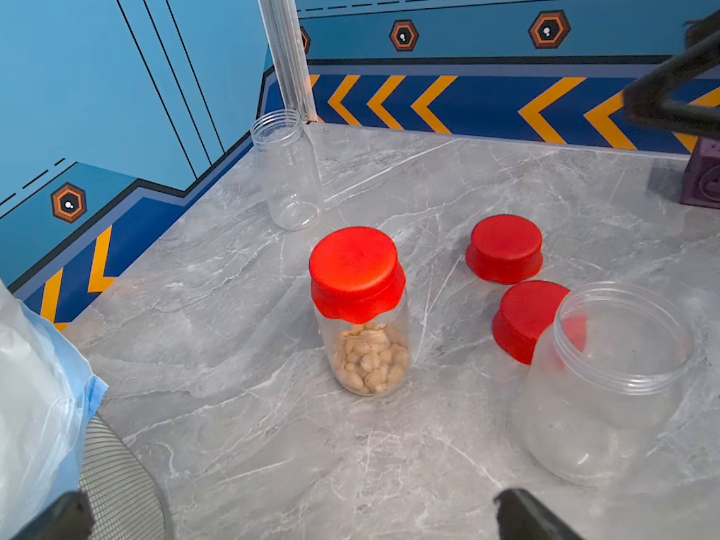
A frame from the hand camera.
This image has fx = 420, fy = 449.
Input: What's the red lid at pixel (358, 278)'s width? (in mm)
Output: 64
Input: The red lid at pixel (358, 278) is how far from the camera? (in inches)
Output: 11.6
